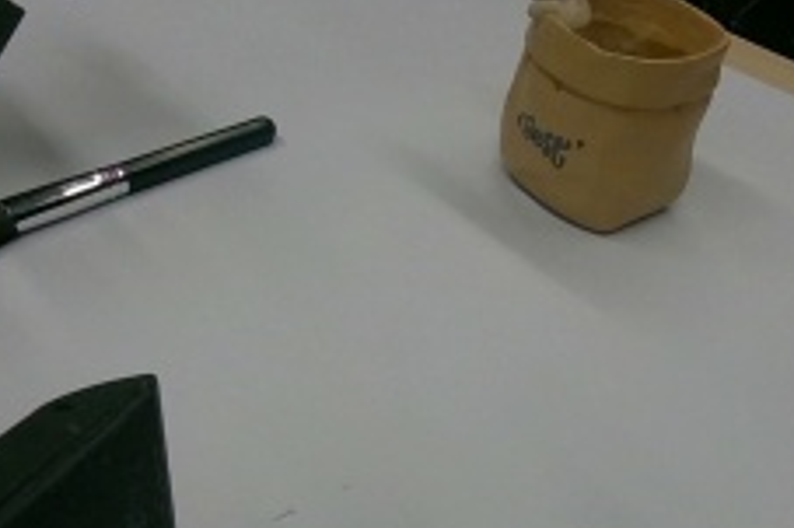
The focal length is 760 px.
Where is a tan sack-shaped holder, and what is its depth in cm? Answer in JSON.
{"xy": [613, 78], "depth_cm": 27.3}
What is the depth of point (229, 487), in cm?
21.7
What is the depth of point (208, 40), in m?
0.418
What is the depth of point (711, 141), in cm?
38.9
